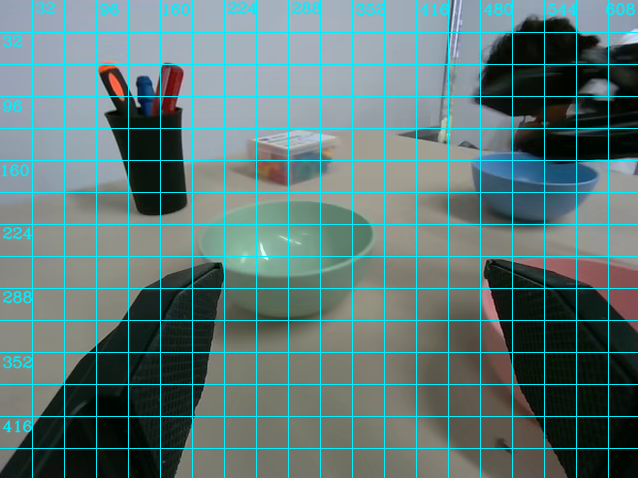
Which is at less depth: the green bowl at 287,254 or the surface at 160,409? the surface at 160,409
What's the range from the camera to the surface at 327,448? 7.9 in
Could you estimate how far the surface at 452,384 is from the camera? 9.3 in
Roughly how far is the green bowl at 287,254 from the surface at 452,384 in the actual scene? 6.9 in
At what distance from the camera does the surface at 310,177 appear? 24.5 in
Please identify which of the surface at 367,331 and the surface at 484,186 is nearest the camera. the surface at 367,331
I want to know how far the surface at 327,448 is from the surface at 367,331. 3.8 in
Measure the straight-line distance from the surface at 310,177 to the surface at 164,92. 9.9 in
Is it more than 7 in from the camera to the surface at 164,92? yes
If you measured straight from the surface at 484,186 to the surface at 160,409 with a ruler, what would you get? 17.6 in
